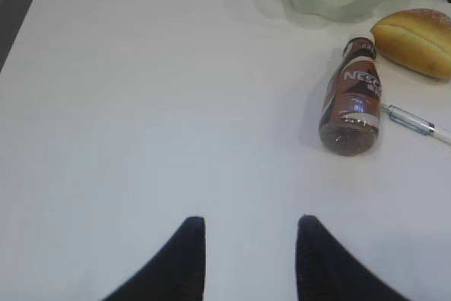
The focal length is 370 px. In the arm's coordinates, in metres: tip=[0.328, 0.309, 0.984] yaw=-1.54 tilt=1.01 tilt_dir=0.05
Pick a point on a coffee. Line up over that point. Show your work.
Coffee: at (351, 100)
Going straight down, the gripper lands: below the image
Offset right in the image ≈ 0.099 m
Offset up in the image ≈ 0.211 m
Image right, in the arm's axes = (cos(yaw), sin(yaw)) = (cos(-1.54), sin(-1.54)) = (0.031, -1.000)
Image up, in the arm's axes = (-sin(yaw), cos(yaw)) = (1.000, 0.031)
Move = offset right · image right + offset up · image up = 0.099 · (0.031, -1.000) + 0.211 · (1.000, 0.031) = (0.214, -0.092) m
Target = tip + move = (0.328, 0.309) + (0.214, -0.092) = (0.542, 0.217) m
Distance to move = √(0.214² + (-0.092)²) = 0.233 m
Lined up before moving (within 0.02 m)? 0.233 ≥ 0.02, so no
